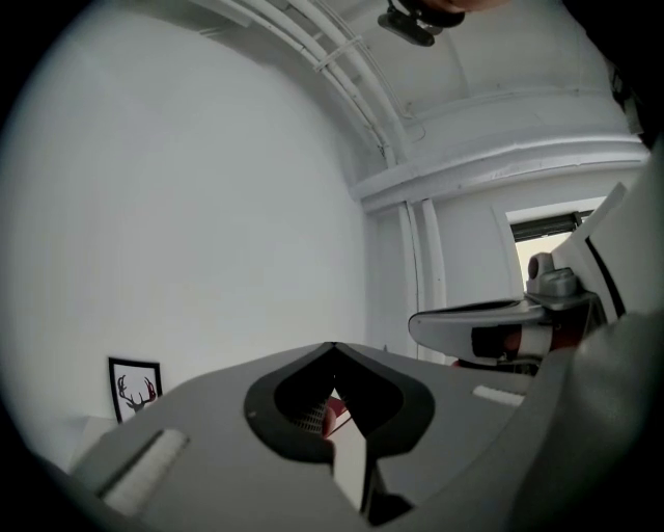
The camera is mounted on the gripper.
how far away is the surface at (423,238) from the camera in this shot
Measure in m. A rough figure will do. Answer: 1.12
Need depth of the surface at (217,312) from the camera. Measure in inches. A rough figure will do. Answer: 17
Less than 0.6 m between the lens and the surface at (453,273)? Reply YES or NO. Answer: NO.
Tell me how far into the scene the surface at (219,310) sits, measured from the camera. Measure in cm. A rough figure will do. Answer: 43
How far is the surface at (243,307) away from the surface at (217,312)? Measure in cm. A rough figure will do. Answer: 9
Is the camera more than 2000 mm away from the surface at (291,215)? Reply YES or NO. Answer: NO.
